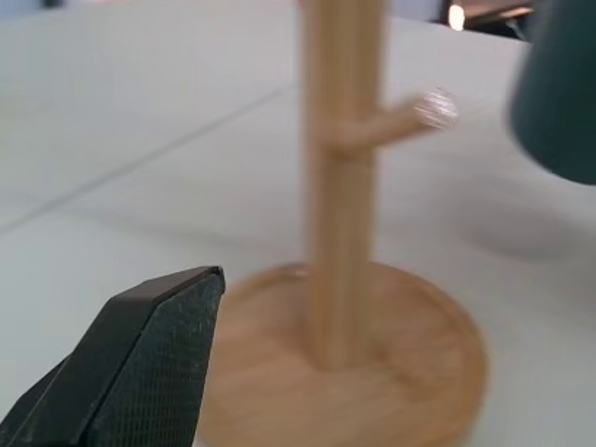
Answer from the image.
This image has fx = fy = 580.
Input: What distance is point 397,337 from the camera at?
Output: 24.2 centimetres
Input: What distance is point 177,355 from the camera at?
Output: 8.1 centimetres
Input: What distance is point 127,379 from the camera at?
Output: 6.7 centimetres
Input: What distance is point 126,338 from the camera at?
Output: 7.1 centimetres
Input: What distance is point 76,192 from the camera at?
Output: 37.1 centimetres
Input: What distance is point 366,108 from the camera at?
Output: 16.7 centimetres
